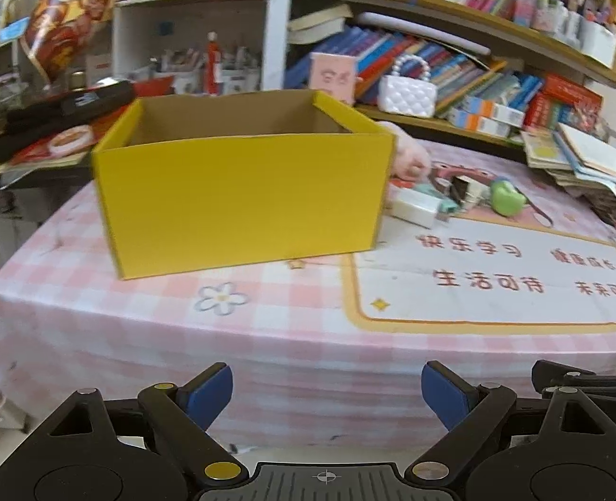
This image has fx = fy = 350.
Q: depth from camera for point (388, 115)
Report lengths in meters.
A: 0.736 meters
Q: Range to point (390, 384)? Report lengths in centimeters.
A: 26.4 centimeters
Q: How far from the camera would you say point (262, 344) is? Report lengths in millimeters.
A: 252 millimeters
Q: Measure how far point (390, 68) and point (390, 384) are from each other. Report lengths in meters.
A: 0.707 meters
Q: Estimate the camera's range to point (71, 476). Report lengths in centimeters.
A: 4.8 centimeters
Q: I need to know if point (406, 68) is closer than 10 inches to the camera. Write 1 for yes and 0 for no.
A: 0
